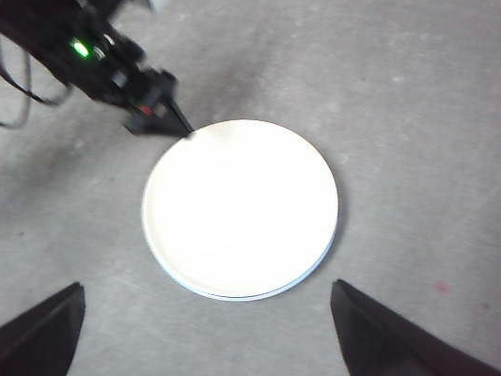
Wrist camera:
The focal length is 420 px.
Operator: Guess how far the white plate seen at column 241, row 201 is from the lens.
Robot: 0.477 meters.
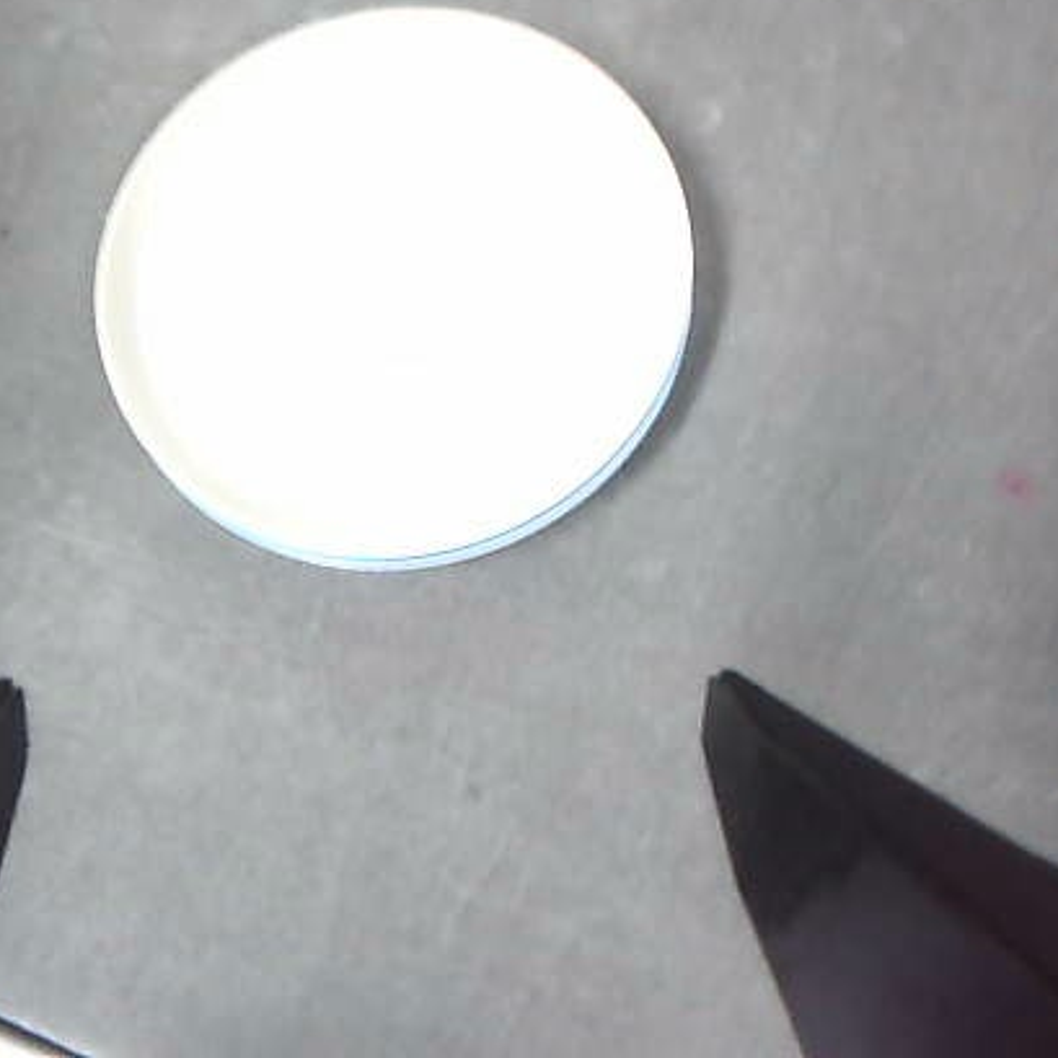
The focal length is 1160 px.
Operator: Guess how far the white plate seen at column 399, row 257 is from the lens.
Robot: 0.432 meters.
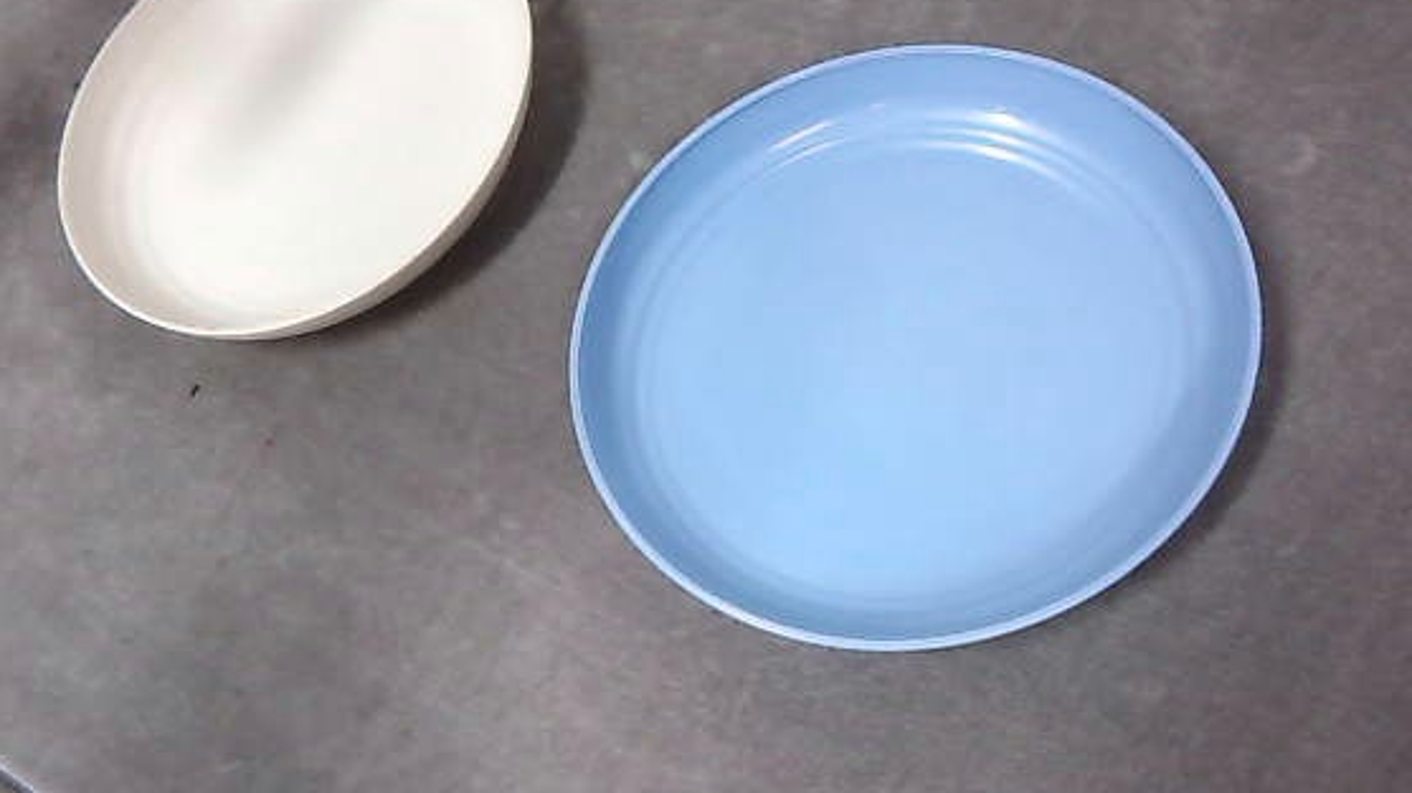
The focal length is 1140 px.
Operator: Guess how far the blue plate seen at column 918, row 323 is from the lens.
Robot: 0.365 meters.
